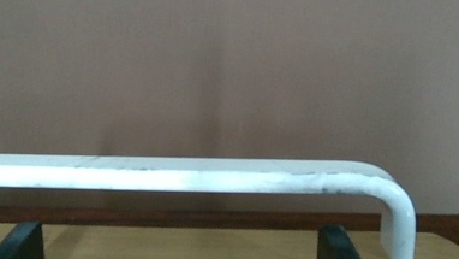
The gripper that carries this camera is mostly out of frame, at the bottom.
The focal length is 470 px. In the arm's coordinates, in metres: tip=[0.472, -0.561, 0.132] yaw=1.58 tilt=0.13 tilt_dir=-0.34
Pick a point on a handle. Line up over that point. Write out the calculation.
Handle: pixel (164, 183)
Where the gripper would land: (180, 250)
Gap right in the picture ≈ -0.005 m
Gap up in the picture ≈ 0.025 m
Picture right, in the arm's axes = (cos(yaw), sin(yaw)) = (cos(1.58), sin(1.58)) = (-0.009, 1.000)
Picture up, in the arm's axes = (-sin(yaw), cos(yaw)) = (-1.000, -0.009)
Move = gap right × picture right + gap up × picture up = -0.005 × (-0.009, 1.000) + 0.025 × (-1.000, -0.009) = (-0.025, -0.005) m
Goal = tip + move = (0.472, -0.561) + (-0.025, -0.005) = (0.447, -0.566) m
Distance to move = √((-0.025)² + (-0.005)²) = 0.025 m
Already lined up (within 0.02 m)? 0.025 ≥ 0.02, so no
